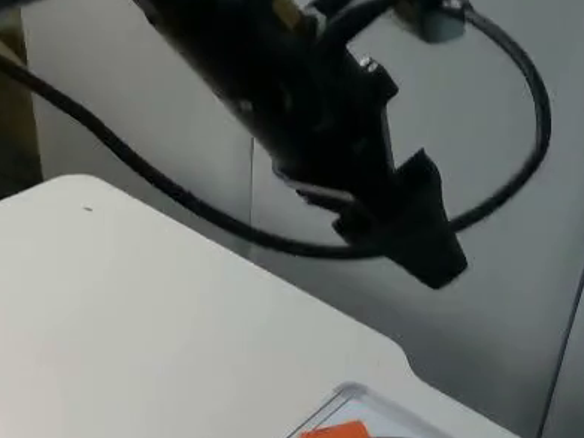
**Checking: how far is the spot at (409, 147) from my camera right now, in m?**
0.843 metres

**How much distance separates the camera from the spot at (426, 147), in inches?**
32.7 inches

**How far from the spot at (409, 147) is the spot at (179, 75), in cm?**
31.7 centimetres

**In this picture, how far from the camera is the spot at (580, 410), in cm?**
82.2 centimetres

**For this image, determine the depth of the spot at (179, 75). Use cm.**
103.5 centimetres

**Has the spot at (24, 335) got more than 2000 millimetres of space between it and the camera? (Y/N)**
N

